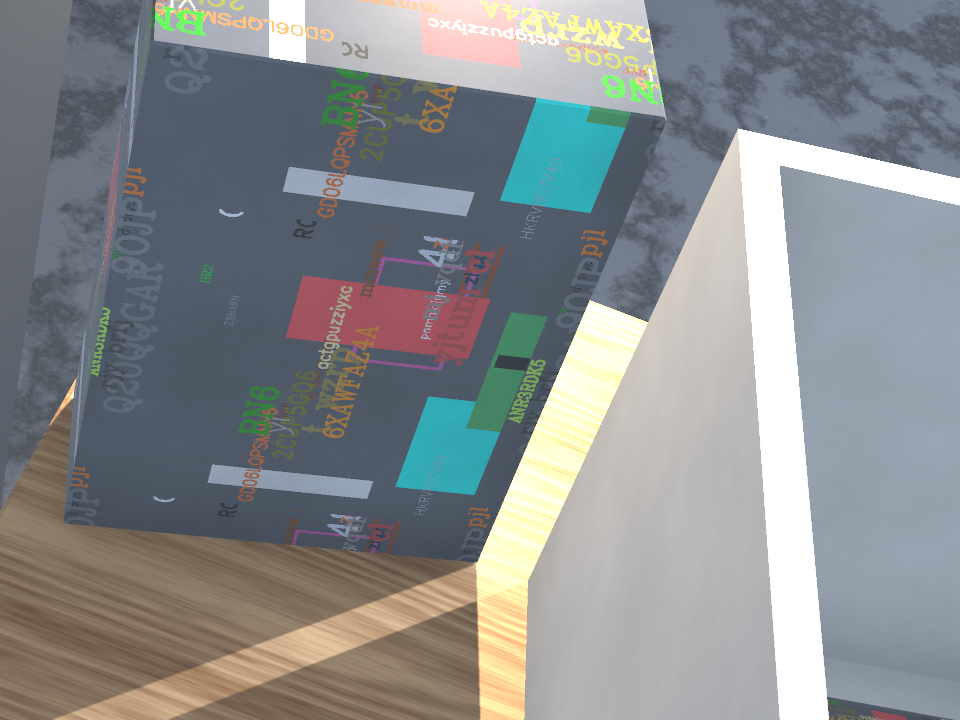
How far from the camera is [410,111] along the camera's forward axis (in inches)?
22.75

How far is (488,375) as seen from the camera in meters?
0.664

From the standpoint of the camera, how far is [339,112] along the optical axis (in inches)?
22.69

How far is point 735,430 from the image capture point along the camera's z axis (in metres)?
0.528

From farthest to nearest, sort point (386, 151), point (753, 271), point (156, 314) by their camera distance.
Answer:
point (156, 314)
point (386, 151)
point (753, 271)

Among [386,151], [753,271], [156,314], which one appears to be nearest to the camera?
[753,271]

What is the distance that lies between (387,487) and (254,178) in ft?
0.491

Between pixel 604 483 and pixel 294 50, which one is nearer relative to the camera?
pixel 294 50

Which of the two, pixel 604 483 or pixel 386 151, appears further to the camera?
pixel 604 483

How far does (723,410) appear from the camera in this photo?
1.780 feet

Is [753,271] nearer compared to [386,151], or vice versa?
[753,271]

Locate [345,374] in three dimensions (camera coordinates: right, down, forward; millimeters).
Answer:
(-42, 5, 659)

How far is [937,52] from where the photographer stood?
254.0 cm

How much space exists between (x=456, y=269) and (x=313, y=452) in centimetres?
9.6

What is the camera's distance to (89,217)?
6.564 feet

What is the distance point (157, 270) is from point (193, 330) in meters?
0.028

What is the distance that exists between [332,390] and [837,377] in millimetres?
158

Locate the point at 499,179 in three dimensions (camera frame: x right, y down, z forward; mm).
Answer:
(6, -52, 600)

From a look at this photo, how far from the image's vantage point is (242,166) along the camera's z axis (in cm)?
58.9

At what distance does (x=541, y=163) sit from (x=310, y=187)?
0.217ft

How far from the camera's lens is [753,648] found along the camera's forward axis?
0.480m

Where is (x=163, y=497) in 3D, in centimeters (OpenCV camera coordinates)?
(-10.6, 4.6, 70.0)

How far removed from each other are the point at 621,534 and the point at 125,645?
17.4cm
